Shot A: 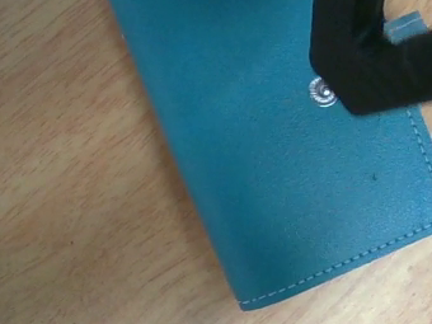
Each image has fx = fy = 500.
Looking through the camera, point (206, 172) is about 14.2 cm away.
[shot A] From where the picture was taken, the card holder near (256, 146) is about 14.2 cm away.
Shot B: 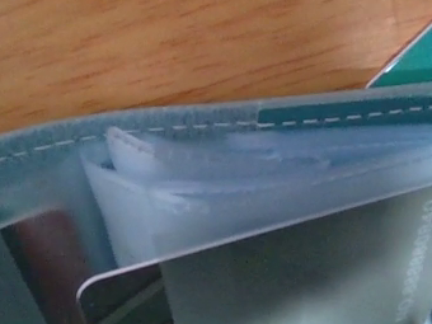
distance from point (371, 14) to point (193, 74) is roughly 2.4 cm
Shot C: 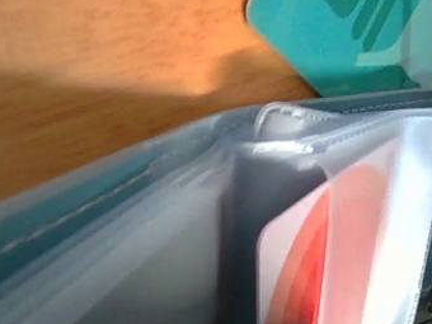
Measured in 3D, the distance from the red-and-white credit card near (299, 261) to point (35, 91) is 4.7 cm.
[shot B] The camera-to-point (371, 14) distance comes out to 6.3 cm.
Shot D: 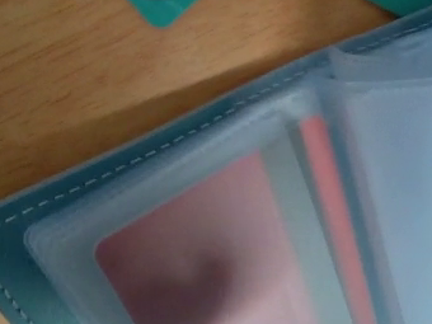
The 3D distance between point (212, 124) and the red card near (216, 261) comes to 2.9 cm.
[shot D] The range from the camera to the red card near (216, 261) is 10.6 cm.
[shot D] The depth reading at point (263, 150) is 10.1 cm.
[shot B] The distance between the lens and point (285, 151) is 6.8 cm.
